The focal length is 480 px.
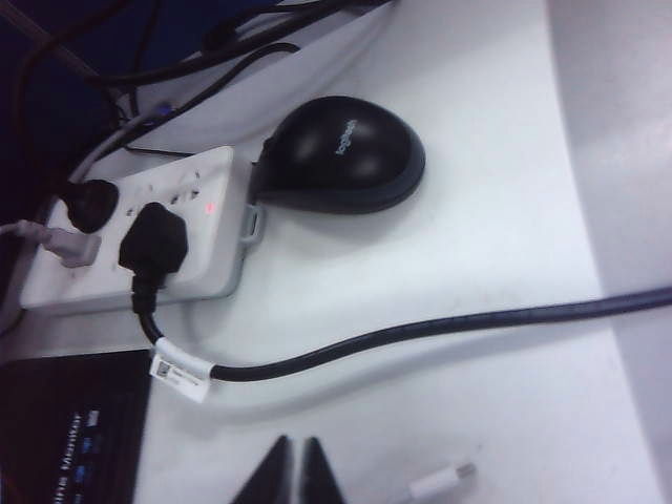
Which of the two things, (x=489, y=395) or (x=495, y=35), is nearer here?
(x=489, y=395)

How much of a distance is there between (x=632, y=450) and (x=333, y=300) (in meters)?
0.135

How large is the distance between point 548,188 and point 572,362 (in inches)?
3.02

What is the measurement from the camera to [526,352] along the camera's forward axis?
7.15 inches

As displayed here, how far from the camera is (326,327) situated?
0.761ft

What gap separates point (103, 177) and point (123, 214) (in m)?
0.126

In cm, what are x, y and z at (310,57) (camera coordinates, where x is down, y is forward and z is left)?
(-14.0, 34.1, 2.5)

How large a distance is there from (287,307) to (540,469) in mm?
138

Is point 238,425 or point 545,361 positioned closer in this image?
point 545,361

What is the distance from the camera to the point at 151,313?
250mm

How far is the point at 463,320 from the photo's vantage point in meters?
0.189

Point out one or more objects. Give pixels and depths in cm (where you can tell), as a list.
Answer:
- Type-C charging cable (441,483)
- counter (504,209): 21.4 cm

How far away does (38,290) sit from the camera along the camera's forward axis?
334 millimetres

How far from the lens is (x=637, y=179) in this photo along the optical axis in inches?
7.59

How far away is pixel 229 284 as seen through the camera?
0.880 feet

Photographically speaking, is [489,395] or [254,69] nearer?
[489,395]

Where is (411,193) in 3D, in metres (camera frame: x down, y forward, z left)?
(-0.030, 0.241, -0.033)

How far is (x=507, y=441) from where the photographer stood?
171 mm
